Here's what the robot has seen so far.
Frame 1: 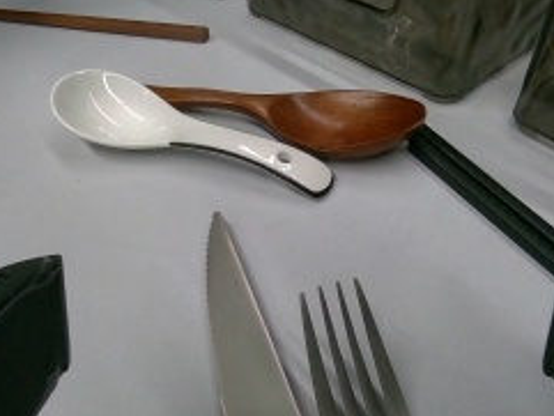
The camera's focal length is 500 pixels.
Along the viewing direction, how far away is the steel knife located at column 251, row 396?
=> Roughly 14.0 cm.
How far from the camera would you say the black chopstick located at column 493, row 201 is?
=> Roughly 18.4 cm.
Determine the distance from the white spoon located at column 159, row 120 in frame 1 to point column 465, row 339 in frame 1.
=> Roughly 15.2 cm.
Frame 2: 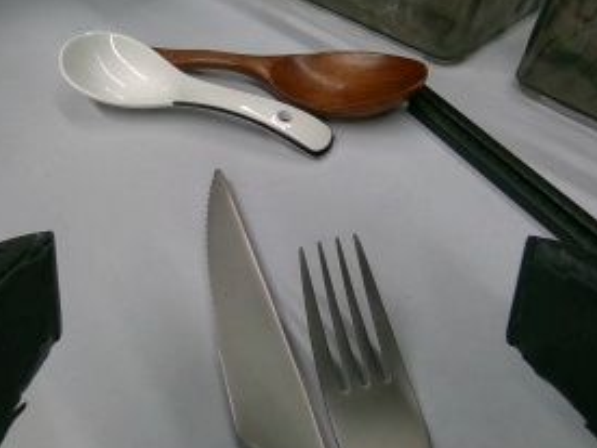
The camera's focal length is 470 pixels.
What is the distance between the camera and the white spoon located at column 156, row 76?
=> Roughly 20.9 cm.
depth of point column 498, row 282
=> Roughly 15.2 cm.
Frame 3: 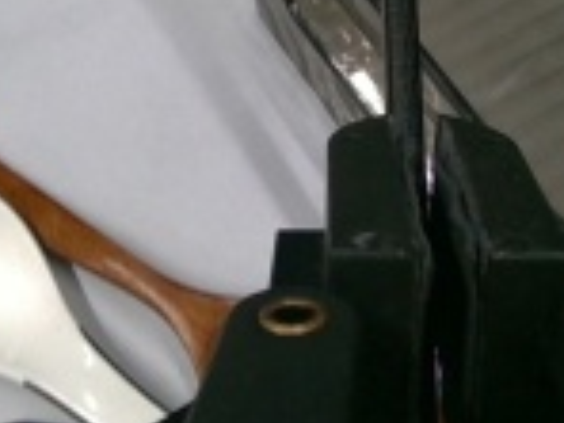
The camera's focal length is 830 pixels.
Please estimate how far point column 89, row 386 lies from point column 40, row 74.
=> Roughly 11.4 cm.
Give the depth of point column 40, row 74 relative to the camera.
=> Roughly 27.4 cm.
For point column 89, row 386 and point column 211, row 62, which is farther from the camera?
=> Point column 211, row 62.
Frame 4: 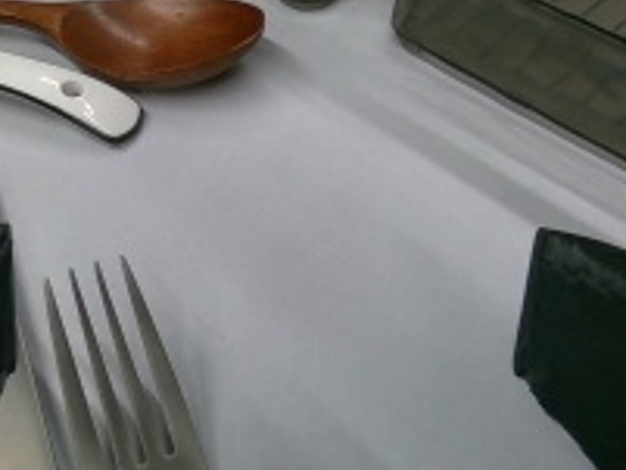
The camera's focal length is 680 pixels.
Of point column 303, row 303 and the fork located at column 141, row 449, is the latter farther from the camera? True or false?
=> False.
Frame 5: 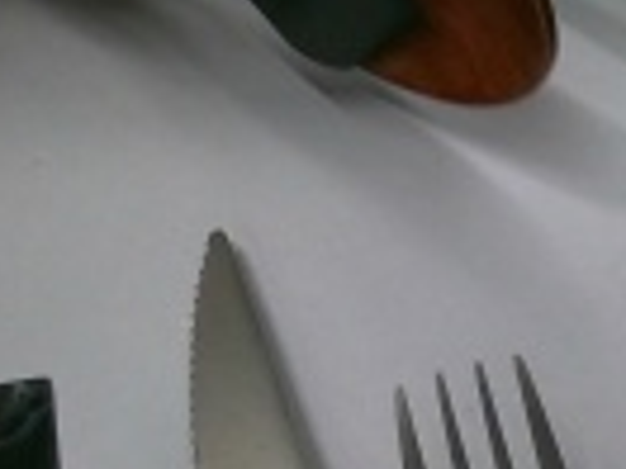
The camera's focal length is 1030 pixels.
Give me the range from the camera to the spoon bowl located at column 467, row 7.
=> Roughly 18.6 cm.
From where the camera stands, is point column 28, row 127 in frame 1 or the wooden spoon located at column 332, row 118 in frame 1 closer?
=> The wooden spoon located at column 332, row 118 in frame 1.
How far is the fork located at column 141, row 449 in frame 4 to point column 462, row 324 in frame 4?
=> Roughly 7.3 cm.
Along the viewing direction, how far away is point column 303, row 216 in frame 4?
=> Roughly 17.1 cm.
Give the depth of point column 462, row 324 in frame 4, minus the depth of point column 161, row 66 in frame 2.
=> -5.8 cm.
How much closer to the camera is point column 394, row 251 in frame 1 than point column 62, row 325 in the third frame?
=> 4.3 cm.
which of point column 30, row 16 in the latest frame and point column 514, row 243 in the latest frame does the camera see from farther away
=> Point column 30, row 16 in the latest frame.
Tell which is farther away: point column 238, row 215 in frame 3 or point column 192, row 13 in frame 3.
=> Point column 192, row 13 in frame 3.
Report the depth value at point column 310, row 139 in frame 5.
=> Roughly 20.2 cm.
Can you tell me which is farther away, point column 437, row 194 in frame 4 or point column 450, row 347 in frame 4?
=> Point column 437, row 194 in frame 4.
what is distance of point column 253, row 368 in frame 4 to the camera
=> Roughly 14.5 cm.
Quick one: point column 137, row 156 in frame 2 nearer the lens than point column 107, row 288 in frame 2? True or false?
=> False.
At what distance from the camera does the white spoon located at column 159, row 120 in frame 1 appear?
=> Roughly 22.2 cm.
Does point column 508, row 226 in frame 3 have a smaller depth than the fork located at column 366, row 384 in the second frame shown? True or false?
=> True.
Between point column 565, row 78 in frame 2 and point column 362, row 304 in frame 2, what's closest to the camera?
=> Point column 362, row 304 in frame 2.
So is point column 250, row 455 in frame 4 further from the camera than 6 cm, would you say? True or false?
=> True.
